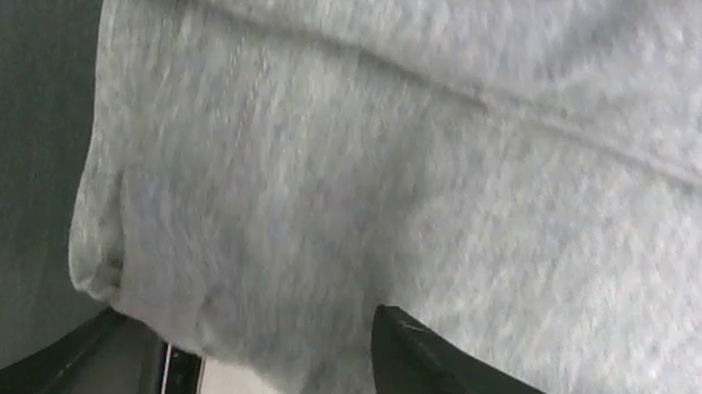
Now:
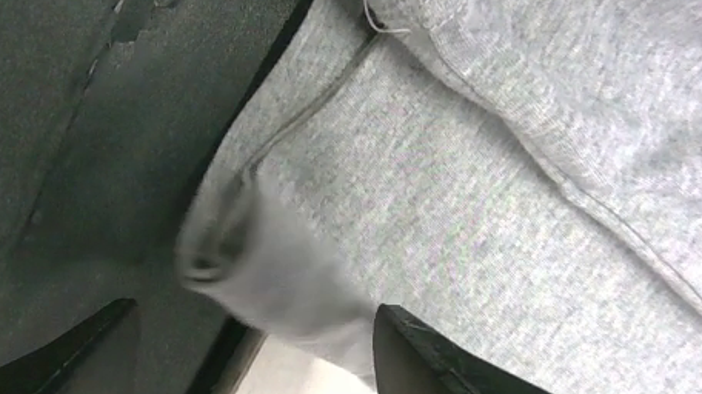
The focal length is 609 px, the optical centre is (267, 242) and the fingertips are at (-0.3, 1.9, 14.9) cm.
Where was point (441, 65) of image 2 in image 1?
[235, 4]
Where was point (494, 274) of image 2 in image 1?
[444, 221]
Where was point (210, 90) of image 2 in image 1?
[53, 101]
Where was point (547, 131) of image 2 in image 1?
[402, 45]
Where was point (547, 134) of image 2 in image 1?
[405, 48]
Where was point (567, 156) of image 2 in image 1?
[448, 67]
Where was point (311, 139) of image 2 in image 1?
[159, 136]
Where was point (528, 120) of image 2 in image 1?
[371, 38]
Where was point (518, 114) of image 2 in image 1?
[354, 34]
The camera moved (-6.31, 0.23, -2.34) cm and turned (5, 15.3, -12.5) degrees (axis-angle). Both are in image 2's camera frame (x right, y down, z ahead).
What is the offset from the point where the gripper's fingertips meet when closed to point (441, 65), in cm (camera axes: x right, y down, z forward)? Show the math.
In image 1: (235, 4)
Lens distortion: small
With the camera's turn undone = (235, 4) rotated by (-5, -15.3, 12.5) degrees = (119, 36)
Parallax in x = 119 - 441 = -322 px
Pixels from centre = 119 - 267 = -148 px
Depth = (focal length * move right - pixels from centre * move ahead) / parallax = (609 * (-6.31) - (-148) * (-2.34)) / (-322) = (-3842.79 - 346.32) / (-322) = -4189.11 / (-322) = 13.0 cm
Right of the camera = (x - centre x) * depth / focal length = (441 - 267) * 13.0 / 609 = 3.7 cm
Down from the camera = (y - centre y) * depth / focal length = (65 - 242) * 13.0 / 609 = -3.8 cm
From the fingertips = (right, down, depth) - fingertips = (3.7, -3.8, 13.0) - (-0.3, 1.9, 14.9) = (4.0, -5.7, -1.9) cm
Between the fingers? no
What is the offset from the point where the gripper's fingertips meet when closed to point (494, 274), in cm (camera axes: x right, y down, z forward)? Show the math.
In image 1: (444, 221)
Lens distortion: small
With the camera's turn undone = (444, 221) rotated by (-5, -15.3, 12.5) degrees = (273, 294)
Parallax in x = 273 - 494 = -221 px
Pixels from centre = 273 - 267 = 6 px
Depth = (focal length * move right - pixels from centre * move ahead) / parallax = (609 * (-6.31) - 6 * (-2.34)) / (-221) = (-3842.79 - (-14.04)) / (-221) = -3828.75 / (-221) = 17.3 cm
Right of the camera = (x - centre x) * depth / focal length = (494 - 267) * 17.3 / 609 = 6.4 cm
Down from the camera = (y - centre y) * depth / focal length = (274 - 242) * 17.3 / 609 = 0.9 cm
From the fingertips = (right, down, depth) - fingertips = (6.4, 0.9, 17.3) - (-0.3, 1.9, 14.9) = (6.7, -1.0, 2.4) cm
Between the fingers? no
